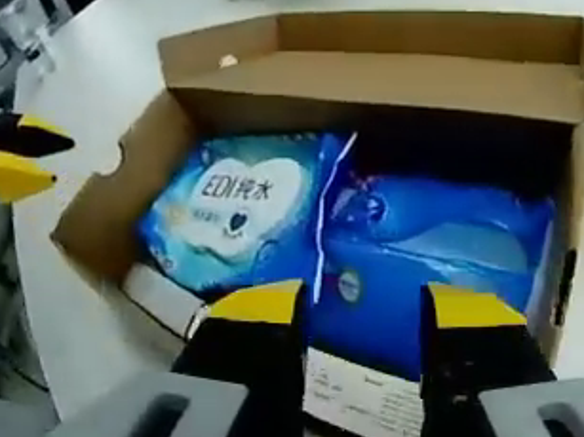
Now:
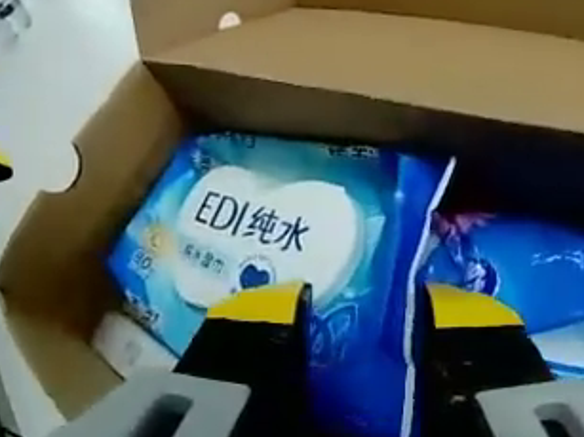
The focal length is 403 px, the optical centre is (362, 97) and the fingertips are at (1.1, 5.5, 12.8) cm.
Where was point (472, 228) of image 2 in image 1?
[375, 181]
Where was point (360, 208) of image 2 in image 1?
[304, 170]
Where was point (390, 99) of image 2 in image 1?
[339, 100]
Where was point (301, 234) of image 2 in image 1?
[268, 189]
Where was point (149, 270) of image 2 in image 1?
[168, 233]
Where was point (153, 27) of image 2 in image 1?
[174, 65]
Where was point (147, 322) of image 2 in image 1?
[164, 267]
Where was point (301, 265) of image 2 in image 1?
[267, 208]
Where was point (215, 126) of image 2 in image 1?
[218, 132]
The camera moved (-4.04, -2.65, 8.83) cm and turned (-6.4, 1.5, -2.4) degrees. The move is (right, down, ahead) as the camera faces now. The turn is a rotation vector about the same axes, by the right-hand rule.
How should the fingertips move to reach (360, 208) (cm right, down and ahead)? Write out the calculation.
Match in image 1: (304, 170)
Lens distortion: small
With the camera's turn undone = (304, 170) rotated by (6.4, -1.5, 2.4) degrees = (292, 122)
Parallax in y = 122 − 208 = -86 px
Pixels from centre = 122 − 97 = 25 px
Depth = (focal length × move down − pixels from centre × move ahead) ÷ parallax = (403 × (-2.65) − 25 × 8.83) ÷ (-86) = (-1067.95 − 220.75) ÷ (-86) = -1288.7 ÷ (-86) = 15.0 cm
Right of the camera = (x − centre x) × depth ÷ focal length = (360 − 362) × 15.0 ÷ 403 = -0.1 cm
Down from the camera = (y − centre y) × depth ÷ focal length = (208 − 97) × 15.0 ÷ 403 = 4.1 cm
From the fingertips = (right, down, depth) − fingertips = (-0.1, 4.1, 15.0) − (1.1, 5.5, 12.8) = (-1.2, -1.4, 2.2) cm
Between the fingers? no
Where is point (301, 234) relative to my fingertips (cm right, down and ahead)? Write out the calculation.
Match in image 1: (268, 189)
Lens distortion: small
With the camera's turn undone = (268, 189) rotated by (6.4, -1.5, 2.4) degrees = (256, 139)
Parallax in y = 139 − 234 = -95 px
Pixels from centre = 139 − 97 = 42 px
Depth = (focal length × move down − pixels from centre × move ahead) ÷ parallax = (403 × (-2.65) − 42 × 8.83) ÷ (-95) = (-1067.95 − 370.86) ÷ (-95) = -1438.81 ÷ (-95) = 15.1 cm
Right of the camera ≈ -2.4 cm
Down from the camera ≈ 5.4 cm
From the fingertips = (right, down, depth) − fingertips = (-2.4, 5.4, 15.1) − (1.1, 5.5, 12.8) = (-3.5, -0.1, 2.3) cm
Between the fingers? no
